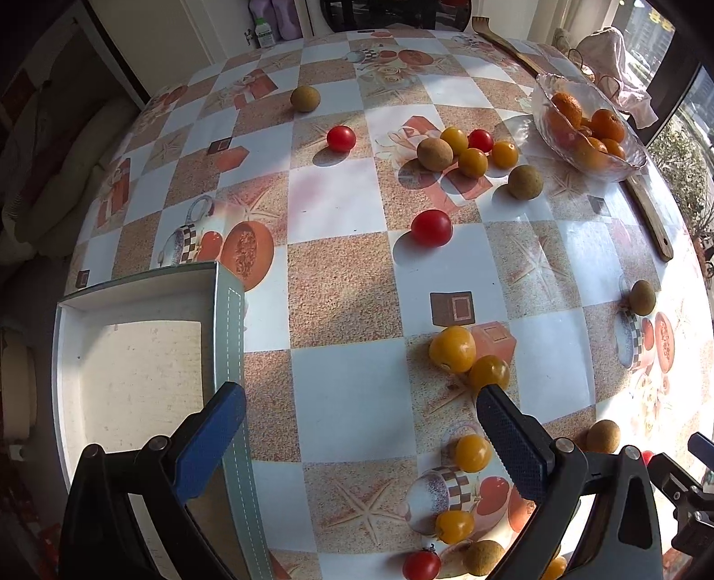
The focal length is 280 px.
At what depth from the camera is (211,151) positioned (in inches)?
8.55

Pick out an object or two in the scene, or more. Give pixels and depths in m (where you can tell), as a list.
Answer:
- glass bowl (544, 93)
- white tray (131, 370): 0.153 m

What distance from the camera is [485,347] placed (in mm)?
143

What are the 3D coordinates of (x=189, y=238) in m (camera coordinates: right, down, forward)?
(-0.130, -0.041, 0.186)

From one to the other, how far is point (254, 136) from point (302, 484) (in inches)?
10.75

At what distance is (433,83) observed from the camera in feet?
0.72

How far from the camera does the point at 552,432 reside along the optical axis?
0.12 m

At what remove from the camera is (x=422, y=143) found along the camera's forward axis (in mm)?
169

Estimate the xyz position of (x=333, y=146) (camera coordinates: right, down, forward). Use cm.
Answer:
(-1.7, -10.7, 18.6)

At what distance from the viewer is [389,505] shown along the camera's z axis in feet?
0.39

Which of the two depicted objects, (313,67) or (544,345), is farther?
(313,67)

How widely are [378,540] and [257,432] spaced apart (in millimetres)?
97

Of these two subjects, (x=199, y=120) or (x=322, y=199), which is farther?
(x=199, y=120)

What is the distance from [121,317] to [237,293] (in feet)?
0.41

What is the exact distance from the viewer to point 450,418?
13.3 cm

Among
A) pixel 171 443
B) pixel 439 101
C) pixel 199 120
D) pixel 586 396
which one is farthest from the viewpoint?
pixel 199 120

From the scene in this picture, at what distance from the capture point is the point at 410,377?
0.14 metres

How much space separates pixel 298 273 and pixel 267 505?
146 mm
